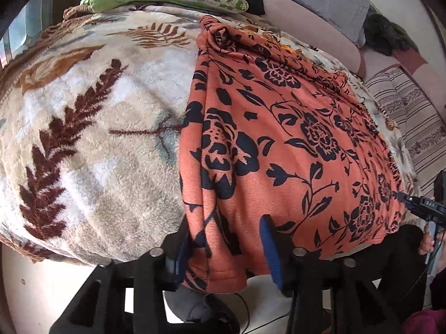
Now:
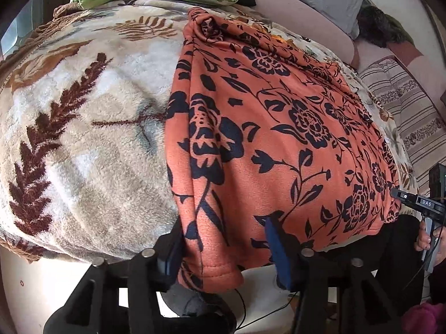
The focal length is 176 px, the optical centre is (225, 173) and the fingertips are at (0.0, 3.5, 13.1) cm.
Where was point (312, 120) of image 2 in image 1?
[322, 133]
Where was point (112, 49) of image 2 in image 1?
[127, 56]
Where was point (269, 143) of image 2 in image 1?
[283, 156]
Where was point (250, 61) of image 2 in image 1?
[262, 73]
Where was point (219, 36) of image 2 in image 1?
[232, 46]
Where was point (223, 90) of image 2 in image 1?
[239, 103]
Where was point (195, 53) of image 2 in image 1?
[211, 64]
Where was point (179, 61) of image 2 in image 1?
[196, 71]
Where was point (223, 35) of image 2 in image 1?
[236, 46]
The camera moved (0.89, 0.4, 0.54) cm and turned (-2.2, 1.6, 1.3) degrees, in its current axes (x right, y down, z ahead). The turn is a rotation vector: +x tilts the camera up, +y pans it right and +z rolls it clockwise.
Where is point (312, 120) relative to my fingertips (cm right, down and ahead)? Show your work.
In image 1: (322, 133)
Lens distortion: too large to triangulate
Depth ≈ 18.9 cm
Right of the camera ≈ 10.5 cm
Down from the camera ≈ -6.5 cm
Offset = (right, down, depth) - fingertips = (10.5, -6.5, 18.9) - (0.0, 3.5, 13.1) = (10.5, -10.0, 5.8) cm
Between the fingers? no
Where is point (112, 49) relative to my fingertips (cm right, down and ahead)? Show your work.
In image 1: (127, 56)
Lens distortion: too large to triangulate
Depth ≈ 13.7 cm
Right of the camera ≈ -13.4 cm
Down from the camera ≈ -14.8 cm
Offset = (right, down, depth) - fingertips = (-13.4, -14.8, 13.7) - (0.0, 3.5, 13.1) = (-13.4, -18.3, 0.6) cm
Between the fingers? no
